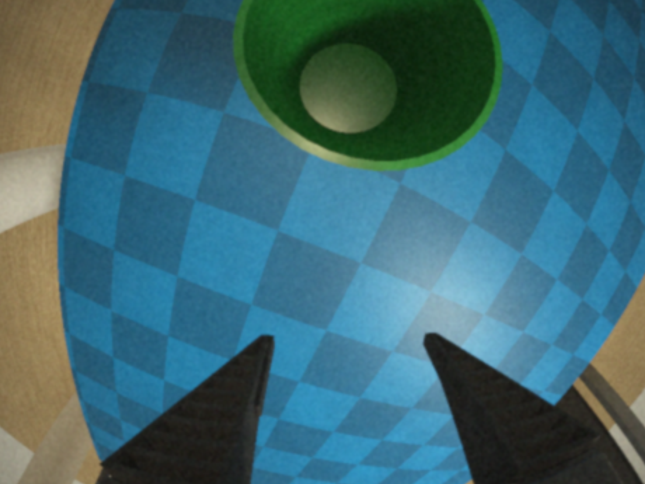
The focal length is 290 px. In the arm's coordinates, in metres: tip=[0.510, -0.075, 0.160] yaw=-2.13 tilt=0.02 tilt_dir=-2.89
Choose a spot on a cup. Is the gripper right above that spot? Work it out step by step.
Cup: at (368, 54)
Spot straight below the gripper: (332, 240)
Offset right in the picture ≈ 0.018 m
Offset up in the picture ≈ 0.113 m
Picture right, in the arm's axes = (cos(yaw), sin(yaw)) = (cos(-2.13), sin(-2.13)) = (-0.531, -0.848)
Picture up, in the arm's axes = (-sin(yaw), cos(yaw)) = (0.848, -0.531)
Move = offset right × picture right + offset up × picture up = 0.018 × (-0.531, -0.848) + 0.113 × (0.848, -0.531) = (0.086, -0.075) m
New position = tip + move = (0.510, -0.075) + (0.086, -0.075) = (0.596, -0.150) m
Distance to move = √(0.086² + (-0.075)²) = 0.114 m
Lined up (within 0.02 m)? 0.114 ≥ 0.02, so no
